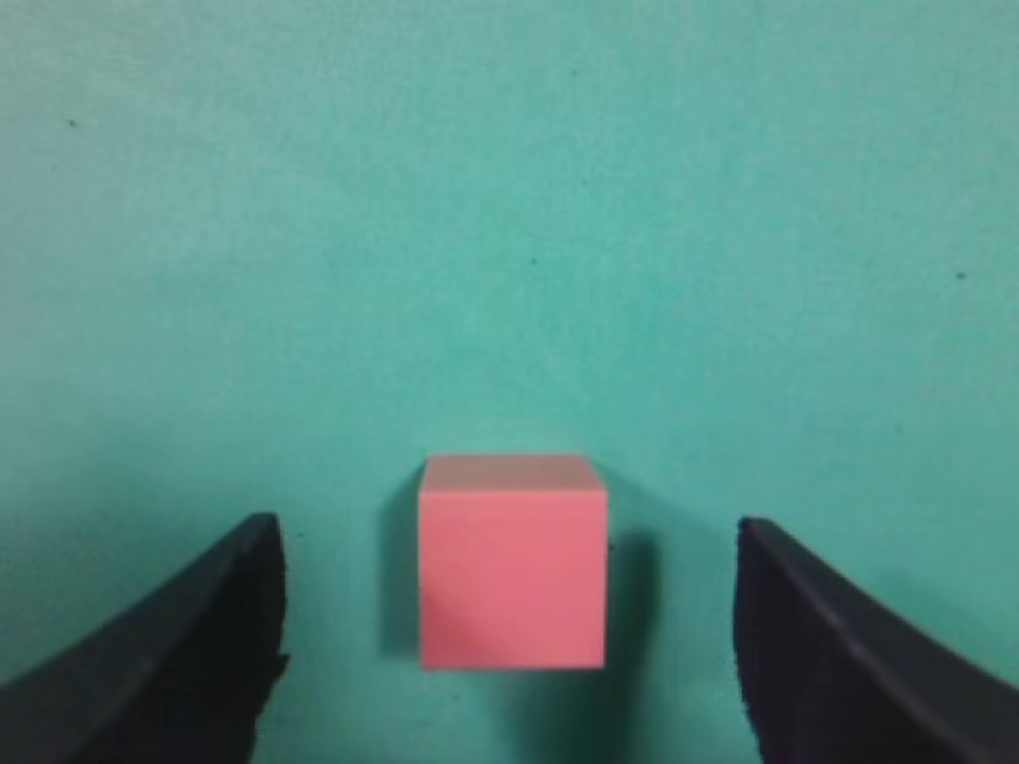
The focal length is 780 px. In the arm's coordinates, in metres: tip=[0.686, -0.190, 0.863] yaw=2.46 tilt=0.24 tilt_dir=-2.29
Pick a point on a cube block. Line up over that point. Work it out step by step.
Cube block: at (510, 561)
Where the gripper would land: (501, 466)
Offset right in the image ≈ 0.001 m
Offset up in the image ≈ -0.016 m
Image right, in the arm's axes = (cos(yaw), sin(yaw)) = (cos(2.46), sin(2.46)) = (-0.777, 0.630)
Image up, in the arm's axes = (-sin(yaw), cos(yaw)) = (-0.630, -0.777)
Move = offset right × image right + offset up × image up = 0.001 × (-0.777, 0.630) + (-0.016) × (-0.630, -0.777) = (0.009, 0.013) m
New position = tip + move = (0.686, -0.190) + (0.009, 0.013) = (0.695, -0.177) m
Length of the move = √(0.009² + 0.013²) = 0.016 m
Already lined up (within 0.02 m)? 0.016 < 0.02, so yes
